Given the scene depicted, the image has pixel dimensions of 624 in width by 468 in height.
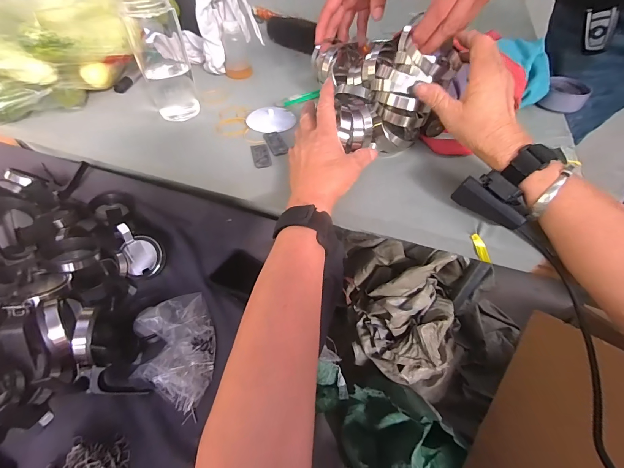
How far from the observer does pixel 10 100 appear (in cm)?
45.2

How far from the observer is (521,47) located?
1.477 feet

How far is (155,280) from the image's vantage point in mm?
499

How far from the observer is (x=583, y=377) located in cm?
43.2

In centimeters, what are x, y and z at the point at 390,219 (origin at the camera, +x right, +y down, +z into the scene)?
(8.7, -1.6, 33.4)

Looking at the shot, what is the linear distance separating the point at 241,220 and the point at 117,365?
0.300 metres

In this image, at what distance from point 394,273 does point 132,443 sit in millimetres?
517

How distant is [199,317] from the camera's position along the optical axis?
0.459 m

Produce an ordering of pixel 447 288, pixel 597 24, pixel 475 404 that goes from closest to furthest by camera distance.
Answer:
1. pixel 597 24
2. pixel 447 288
3. pixel 475 404

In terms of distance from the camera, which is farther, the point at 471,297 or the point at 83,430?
the point at 471,297

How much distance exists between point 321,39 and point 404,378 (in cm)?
64.2

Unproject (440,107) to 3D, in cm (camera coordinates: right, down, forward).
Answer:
(13.9, -13.8, 32.7)

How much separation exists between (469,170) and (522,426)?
1.380 ft

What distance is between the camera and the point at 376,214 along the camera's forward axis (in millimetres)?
340

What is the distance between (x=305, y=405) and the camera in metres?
0.213

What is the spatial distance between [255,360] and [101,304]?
12.93 inches

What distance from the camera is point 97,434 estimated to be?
1.200 feet

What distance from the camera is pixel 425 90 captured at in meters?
0.330

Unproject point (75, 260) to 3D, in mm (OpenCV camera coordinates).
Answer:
(-348, 39, 443)

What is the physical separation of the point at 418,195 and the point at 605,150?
1484 millimetres

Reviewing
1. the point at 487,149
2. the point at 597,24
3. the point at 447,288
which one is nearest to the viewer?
the point at 487,149

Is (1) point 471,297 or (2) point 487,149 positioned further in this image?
(1) point 471,297

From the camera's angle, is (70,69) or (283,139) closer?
(283,139)
